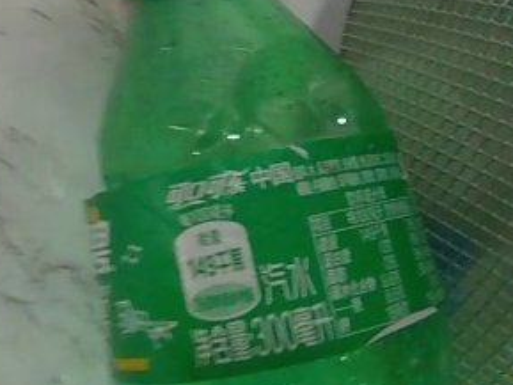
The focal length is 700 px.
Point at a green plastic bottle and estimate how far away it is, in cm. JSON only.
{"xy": [268, 275], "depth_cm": 10.1}
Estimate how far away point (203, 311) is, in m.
0.10
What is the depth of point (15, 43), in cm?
15.5
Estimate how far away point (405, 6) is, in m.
0.16
